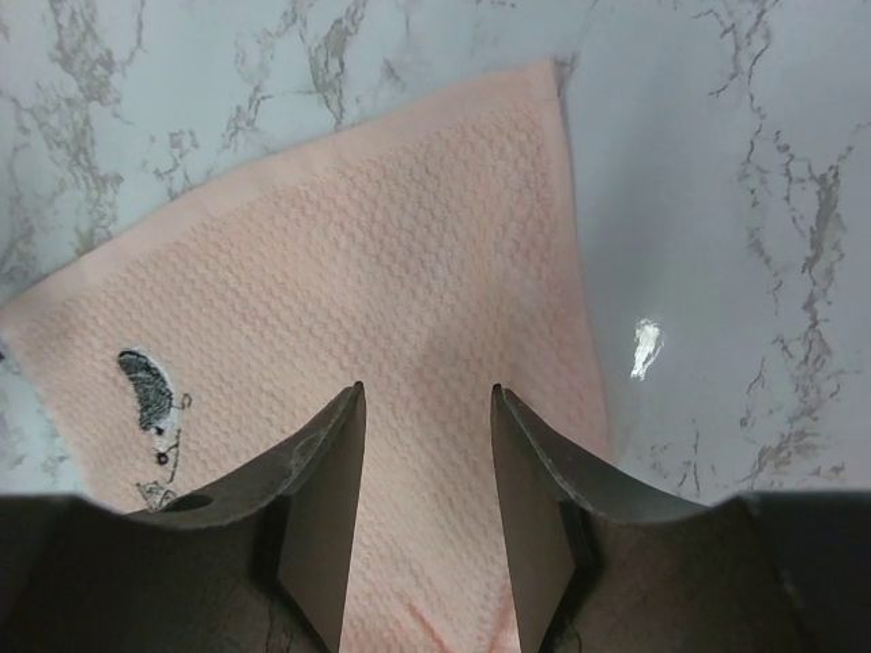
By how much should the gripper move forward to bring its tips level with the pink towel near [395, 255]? 2.0 in or so.
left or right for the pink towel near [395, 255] Left for the pink towel near [395, 255].
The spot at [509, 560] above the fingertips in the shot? No.
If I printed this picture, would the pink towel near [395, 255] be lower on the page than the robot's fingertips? No.
